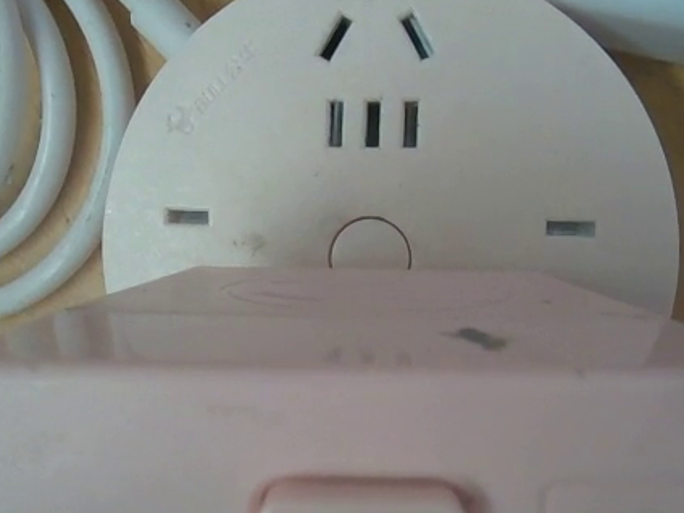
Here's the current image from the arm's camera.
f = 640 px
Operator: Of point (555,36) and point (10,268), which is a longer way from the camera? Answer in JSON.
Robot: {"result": "point (10,268)"}
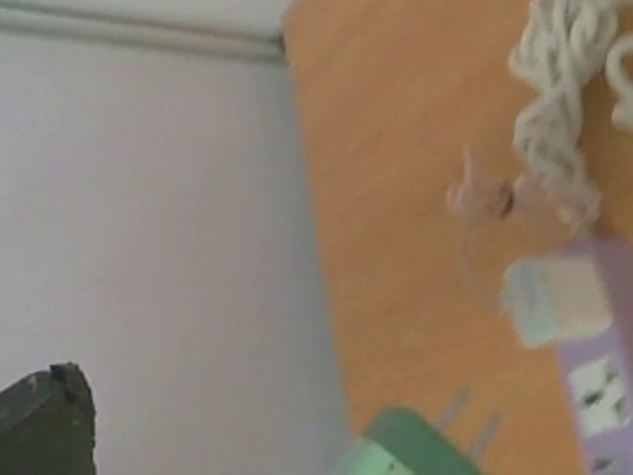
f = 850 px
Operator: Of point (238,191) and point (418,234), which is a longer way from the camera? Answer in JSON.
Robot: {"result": "point (238,191)"}
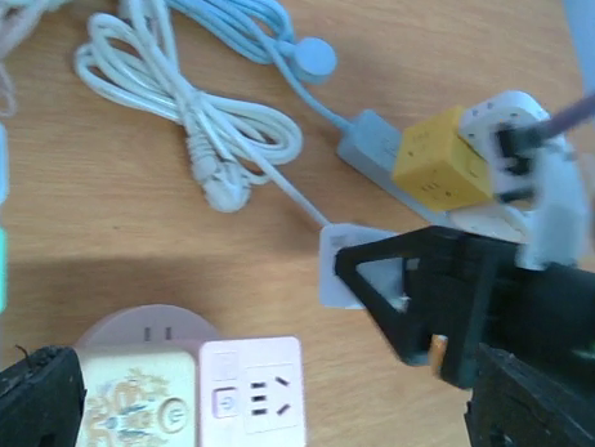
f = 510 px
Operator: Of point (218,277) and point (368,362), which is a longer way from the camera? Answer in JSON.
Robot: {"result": "point (368,362)"}
